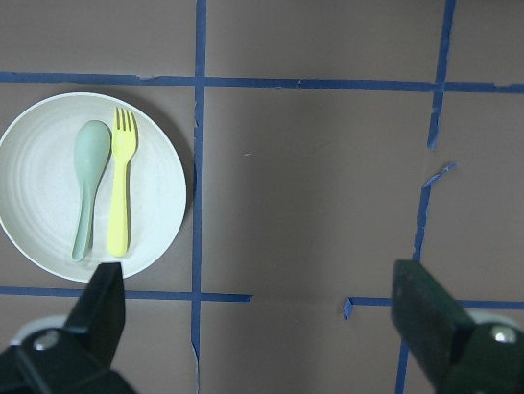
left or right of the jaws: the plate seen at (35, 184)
left
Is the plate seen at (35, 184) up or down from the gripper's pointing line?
down
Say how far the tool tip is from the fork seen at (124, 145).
12.7 inches
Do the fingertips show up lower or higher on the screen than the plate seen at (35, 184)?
lower
